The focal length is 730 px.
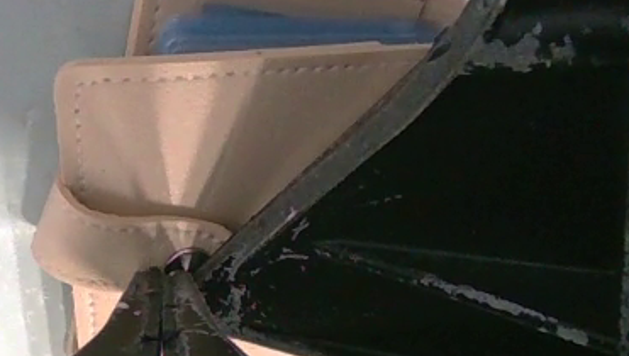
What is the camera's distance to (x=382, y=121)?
0.112m

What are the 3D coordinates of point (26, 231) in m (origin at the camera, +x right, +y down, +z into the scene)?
(-0.060, 0.011, 0.143)

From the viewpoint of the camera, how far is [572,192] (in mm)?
99

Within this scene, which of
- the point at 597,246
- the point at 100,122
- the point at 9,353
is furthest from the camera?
the point at 9,353

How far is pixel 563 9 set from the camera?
0.089 m

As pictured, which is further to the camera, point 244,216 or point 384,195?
point 244,216

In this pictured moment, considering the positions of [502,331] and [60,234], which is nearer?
[502,331]

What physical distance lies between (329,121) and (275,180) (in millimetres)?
15

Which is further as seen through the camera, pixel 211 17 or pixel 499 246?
pixel 211 17

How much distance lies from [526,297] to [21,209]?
0.094m

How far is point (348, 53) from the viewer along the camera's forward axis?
0.443ft

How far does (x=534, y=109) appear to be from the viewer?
9.6 centimetres

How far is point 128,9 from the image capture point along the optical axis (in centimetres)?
12.8

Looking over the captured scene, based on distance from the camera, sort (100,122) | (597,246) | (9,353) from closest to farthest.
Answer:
(597,246) < (100,122) < (9,353)

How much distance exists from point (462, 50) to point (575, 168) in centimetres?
2.0

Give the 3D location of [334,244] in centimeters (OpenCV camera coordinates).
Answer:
(0.3, 1.1, 12.4)

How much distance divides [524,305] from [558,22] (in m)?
0.040

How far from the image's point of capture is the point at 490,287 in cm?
11.1

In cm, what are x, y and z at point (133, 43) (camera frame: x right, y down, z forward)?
(-3.3, -2.5, 13.1)

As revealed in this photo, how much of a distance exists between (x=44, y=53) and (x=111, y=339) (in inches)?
2.17

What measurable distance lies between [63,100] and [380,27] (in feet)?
0.212

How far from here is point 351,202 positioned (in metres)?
0.119

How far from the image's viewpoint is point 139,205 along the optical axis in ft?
0.447
